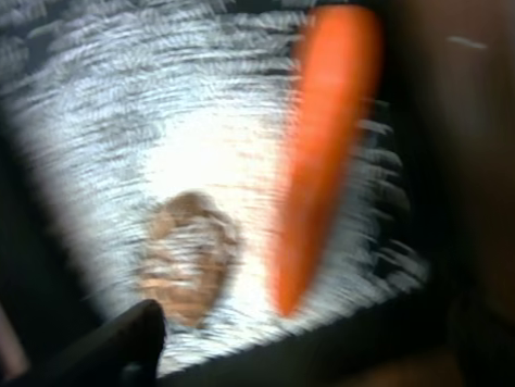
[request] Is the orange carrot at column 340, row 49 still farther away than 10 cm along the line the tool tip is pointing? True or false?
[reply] False.
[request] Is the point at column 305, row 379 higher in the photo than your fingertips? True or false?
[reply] False.
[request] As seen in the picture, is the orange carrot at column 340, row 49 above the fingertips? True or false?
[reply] True.
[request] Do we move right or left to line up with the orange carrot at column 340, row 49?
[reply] right
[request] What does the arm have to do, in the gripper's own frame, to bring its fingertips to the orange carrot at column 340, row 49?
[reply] 1.3 cm to the right, 6.2 cm up, 7.4 cm forward.
